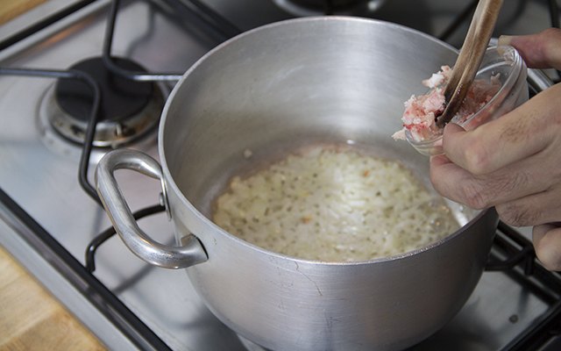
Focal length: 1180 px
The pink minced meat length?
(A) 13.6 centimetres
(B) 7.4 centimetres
(B)

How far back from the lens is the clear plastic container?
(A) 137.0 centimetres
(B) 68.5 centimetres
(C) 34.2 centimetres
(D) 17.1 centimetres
(B)

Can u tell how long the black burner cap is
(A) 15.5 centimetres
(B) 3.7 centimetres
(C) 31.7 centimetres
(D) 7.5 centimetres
(D)

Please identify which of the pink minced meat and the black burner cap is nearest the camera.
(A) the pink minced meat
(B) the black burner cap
(A)

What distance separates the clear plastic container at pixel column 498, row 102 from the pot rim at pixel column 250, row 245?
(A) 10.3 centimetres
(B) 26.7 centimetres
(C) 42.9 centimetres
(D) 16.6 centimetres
(D)

